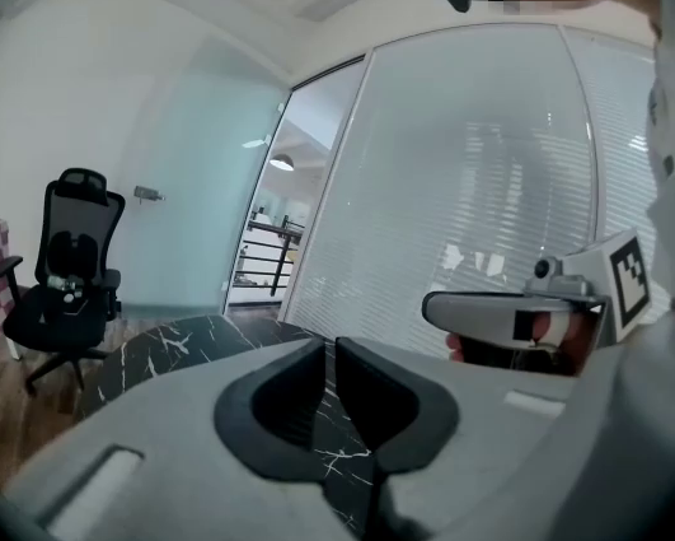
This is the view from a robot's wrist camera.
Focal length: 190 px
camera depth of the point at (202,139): 105.8 centimetres
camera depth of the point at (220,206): 139.7 centimetres
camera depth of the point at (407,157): 68.1 centimetres
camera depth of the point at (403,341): 66.9 centimetres
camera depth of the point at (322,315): 91.2 centimetres
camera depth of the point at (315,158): 261.6 centimetres
